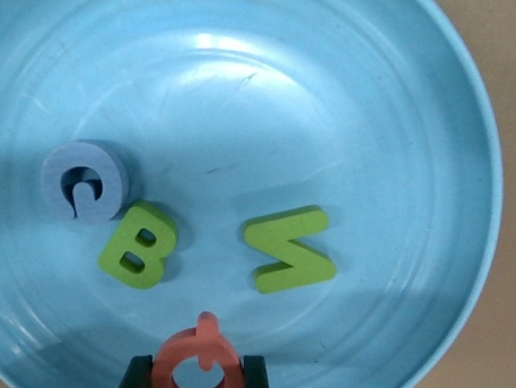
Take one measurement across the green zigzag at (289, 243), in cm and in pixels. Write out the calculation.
Real span ~ 2.9 cm
Endpoints: (283, 213), (299, 286)
Span in pixels = sqrt((299 - 283)**2 + (286 - 213)**2) = 75 px
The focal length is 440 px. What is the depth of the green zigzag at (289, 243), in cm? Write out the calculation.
Distance = focal length * real span / span in pixels = 440 * 2.9 / 75 = 17.0 cm
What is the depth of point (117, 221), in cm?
17.0
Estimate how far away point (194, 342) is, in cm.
14.9
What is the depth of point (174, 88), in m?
0.155
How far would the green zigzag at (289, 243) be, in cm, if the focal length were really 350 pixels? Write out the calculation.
Distance = focal length * real span / span in pixels = 350 * 2.9 / 75 = 13.5 cm
